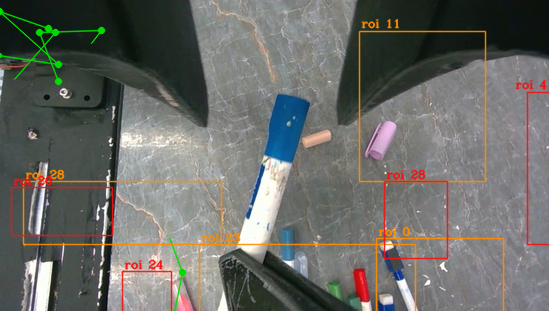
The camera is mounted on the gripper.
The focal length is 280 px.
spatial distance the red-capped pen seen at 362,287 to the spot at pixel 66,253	29.8 centimetres
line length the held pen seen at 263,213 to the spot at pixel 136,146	21.8 centimetres
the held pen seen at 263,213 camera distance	13.2 centimetres
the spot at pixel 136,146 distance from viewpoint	29.6 centimetres
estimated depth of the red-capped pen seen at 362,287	28.3 centimetres
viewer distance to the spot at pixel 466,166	32.1 centimetres
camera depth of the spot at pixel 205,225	28.9 centimetres
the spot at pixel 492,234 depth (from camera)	31.1 centimetres
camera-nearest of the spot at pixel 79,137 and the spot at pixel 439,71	the spot at pixel 439,71
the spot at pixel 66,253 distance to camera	27.5 centimetres
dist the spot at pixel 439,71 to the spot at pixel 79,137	32.4 centimetres
